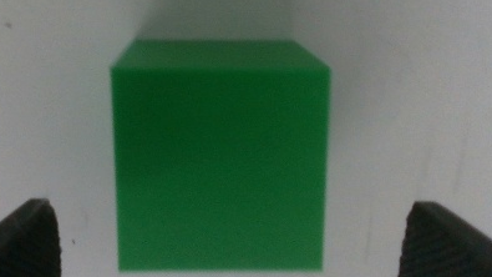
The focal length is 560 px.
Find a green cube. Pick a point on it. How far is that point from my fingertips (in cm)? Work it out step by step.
Where the fingertips would meet: pixel (232, 241), depth ~ 11.9 cm
Green cube: pixel (219, 170), depth ~ 14.1 cm
Forward = object depth - fingertip depth = 14.1 - 11.9 = 2.2 cm
Right of the fingertips ~ -0.2 cm
Down from the fingertips ~ -1.2 cm
Total distance = sqrt(forward**2 + right**2 + down**2) = sqrt(2.2**2 + (-0.2)**2 + (-1.2)**2) = 2.5 cm
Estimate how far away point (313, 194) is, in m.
0.144
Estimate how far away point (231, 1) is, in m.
0.162
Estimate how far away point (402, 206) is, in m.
0.178
